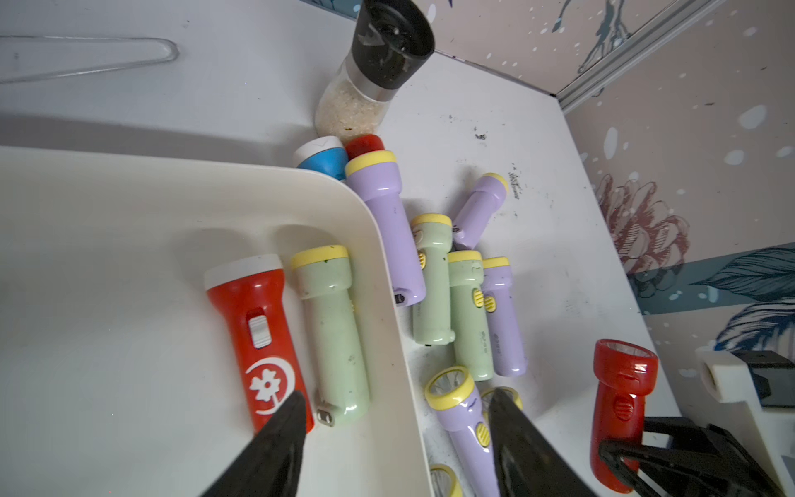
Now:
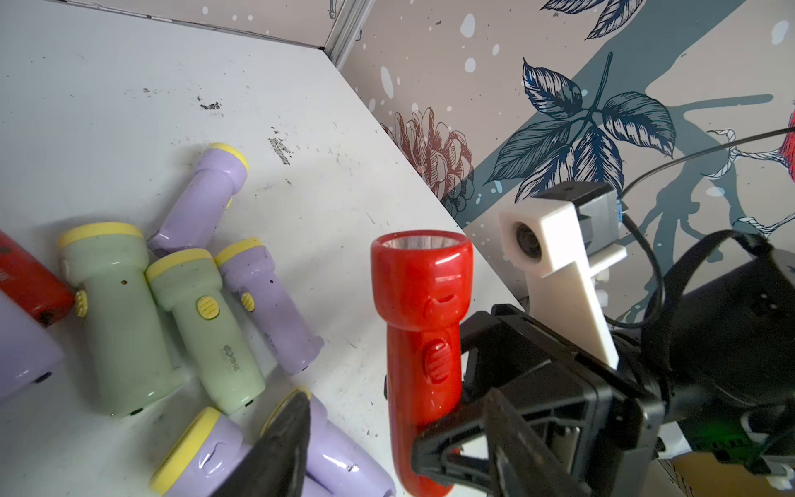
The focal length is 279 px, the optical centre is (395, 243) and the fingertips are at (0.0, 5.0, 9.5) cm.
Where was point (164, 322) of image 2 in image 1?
[449, 294]
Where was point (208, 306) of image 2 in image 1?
[479, 297]
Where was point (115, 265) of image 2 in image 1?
[441, 245]
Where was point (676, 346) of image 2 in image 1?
out of view
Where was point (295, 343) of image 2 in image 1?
[516, 354]
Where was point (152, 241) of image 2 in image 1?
[454, 235]
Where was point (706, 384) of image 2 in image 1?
out of view
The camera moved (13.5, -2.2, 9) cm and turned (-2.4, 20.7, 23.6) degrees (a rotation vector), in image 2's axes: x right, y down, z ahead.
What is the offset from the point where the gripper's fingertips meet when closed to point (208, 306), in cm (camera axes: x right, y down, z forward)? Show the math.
In image 1: (479, 297)
Lens distortion: small
Without the rotation = (479, 297) rotated by (2.4, -20.7, -23.6) degrees = (390, 267)
Shift in x = 390 − 208 = 182 px
Pixels from centre = 390 − 395 = -5 px
Depth = (focal length × move right − pixels from centre × move ahead) / shift = (279 × 13.5 − (-5) × 9) / 182 = (3766.5 − (-45)) / 182 = 3811.5 / 182 = 20.9 cm
Right of the camera ≈ -14.0 cm
Down from the camera ≈ 4.5 cm
Offset = (right, down, depth) − fingertips = (-14.0, 4.5, 20.9) − (0.0, 5.0, 9.5) = (-14.0, -0.5, 11.4) cm
Would closing now pinch that exact spot? no
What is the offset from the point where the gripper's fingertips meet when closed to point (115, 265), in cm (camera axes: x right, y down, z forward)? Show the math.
In image 1: (441, 245)
Lens distortion: small
Without the rotation = (441, 245) rotated by (2.4, -20.7, -23.6) degrees = (336, 236)
Shift in x = 336 − 115 = 221 px
Pixels from centre = 336 − 395 = -59 px
Depth = (focal length × move right − pixels from centre × move ahead) / shift = (279 × 13.5 − (-59) × 9) / 221 = (3766.5 − (-531)) / 221 = 4297.5 / 221 = 19.4 cm
Right of the camera = (x − centre x) × depth / focal length = (115 − 395) × 19.4 / 279 = -19.5 cm
Down from the camera = (y − centre y) × depth / focal length = (265 − 243) × 19.4 / 279 = 1.5 cm
Offset = (right, down, depth) − fingertips = (-19.5, 1.5, 19.4) − (0.0, 5.0, 9.5) = (-19.5, -3.5, 9.9) cm
Would closing now pinch that exact spot? no
